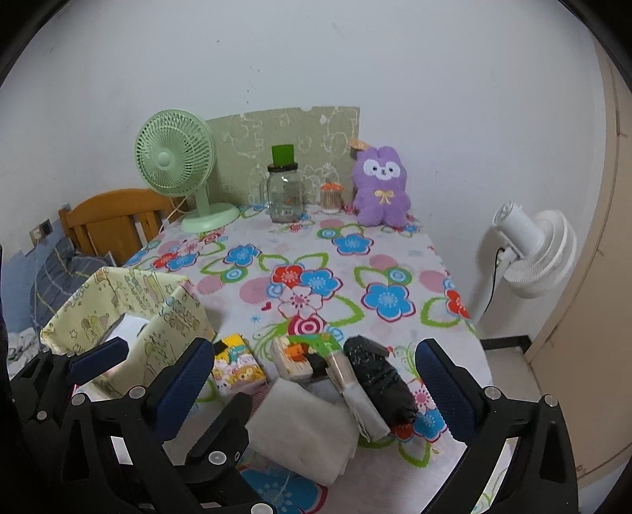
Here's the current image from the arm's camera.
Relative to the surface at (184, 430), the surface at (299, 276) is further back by 22 cm.
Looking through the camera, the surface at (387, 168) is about 53 cm away.
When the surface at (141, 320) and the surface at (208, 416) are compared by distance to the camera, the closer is the surface at (208, 416).
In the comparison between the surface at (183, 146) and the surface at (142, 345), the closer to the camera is the surface at (142, 345).
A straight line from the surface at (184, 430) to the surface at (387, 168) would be 62 cm long.
